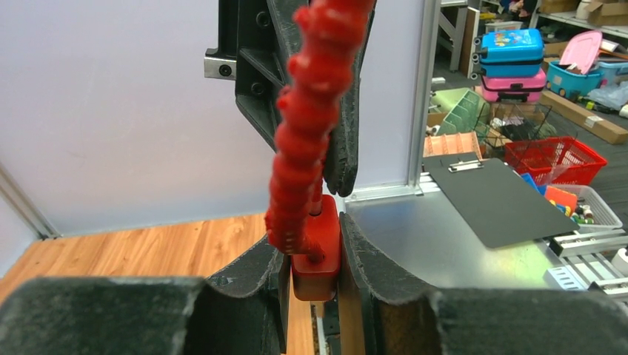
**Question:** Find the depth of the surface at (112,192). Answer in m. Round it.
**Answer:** Approximately 0.83 m.

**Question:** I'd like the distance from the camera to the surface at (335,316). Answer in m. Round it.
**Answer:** Approximately 0.59 m.

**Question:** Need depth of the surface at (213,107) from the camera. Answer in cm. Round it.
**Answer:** Approximately 72 cm.

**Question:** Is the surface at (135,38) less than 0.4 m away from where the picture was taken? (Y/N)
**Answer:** N.

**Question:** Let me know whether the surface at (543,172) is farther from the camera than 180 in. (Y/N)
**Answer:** N.

